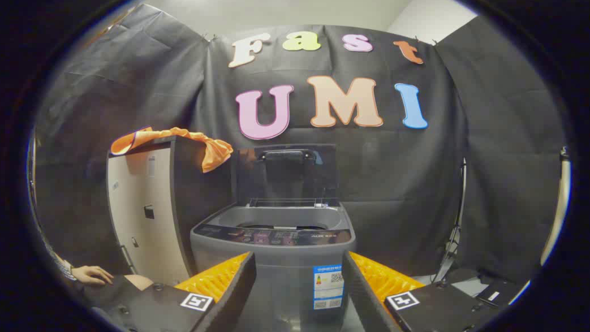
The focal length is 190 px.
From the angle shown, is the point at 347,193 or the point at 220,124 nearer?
the point at 347,193

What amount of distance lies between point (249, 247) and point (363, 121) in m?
0.737

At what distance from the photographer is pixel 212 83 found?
0.931 meters

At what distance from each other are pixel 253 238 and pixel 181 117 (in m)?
0.884

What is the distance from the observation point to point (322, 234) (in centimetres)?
32.9

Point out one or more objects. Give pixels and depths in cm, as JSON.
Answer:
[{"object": "washing machine", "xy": [276, 276], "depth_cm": 27.5}, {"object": "orange garment", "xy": [217, 154], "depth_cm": 49.0}, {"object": "light stand", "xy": [454, 236], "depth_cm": 68.4}, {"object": "tall cabinet", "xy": [152, 219], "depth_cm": 33.7}, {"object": "black cloth wall", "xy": [418, 185], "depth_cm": 72.7}]

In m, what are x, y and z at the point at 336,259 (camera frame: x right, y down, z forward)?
(0.070, 0.178, 0.268)

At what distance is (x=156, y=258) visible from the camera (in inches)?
13.13

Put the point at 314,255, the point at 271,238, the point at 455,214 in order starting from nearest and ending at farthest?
the point at 314,255
the point at 271,238
the point at 455,214

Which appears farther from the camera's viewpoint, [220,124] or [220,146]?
[220,124]

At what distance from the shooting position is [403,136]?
0.751m

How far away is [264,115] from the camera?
2.820 feet

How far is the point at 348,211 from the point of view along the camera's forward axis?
0.770 m

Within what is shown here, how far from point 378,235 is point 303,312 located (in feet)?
1.997

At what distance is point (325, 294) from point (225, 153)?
479mm

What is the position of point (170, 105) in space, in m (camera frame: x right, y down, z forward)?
(-0.658, -0.384, 0.770)

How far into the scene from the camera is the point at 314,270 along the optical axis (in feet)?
0.880

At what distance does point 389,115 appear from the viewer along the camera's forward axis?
2.512 ft
